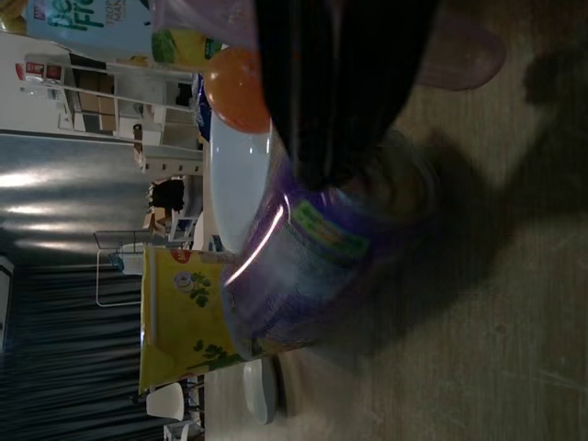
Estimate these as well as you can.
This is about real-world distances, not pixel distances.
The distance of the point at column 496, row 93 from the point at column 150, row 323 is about 19.0 centimetres.
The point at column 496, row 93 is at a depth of 12.5 centimetres.
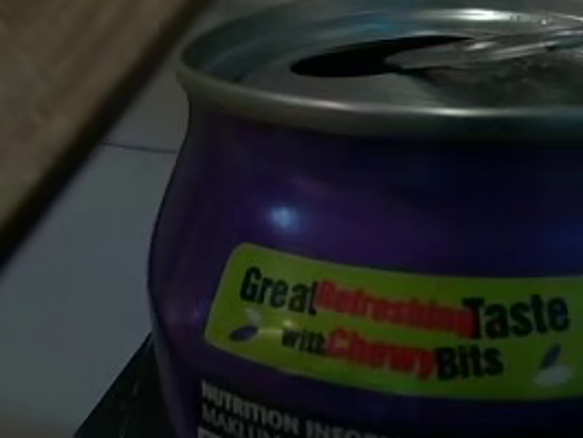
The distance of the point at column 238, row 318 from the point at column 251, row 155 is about 1.1 centimetres.
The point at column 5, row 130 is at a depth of 13.0 centimetres.
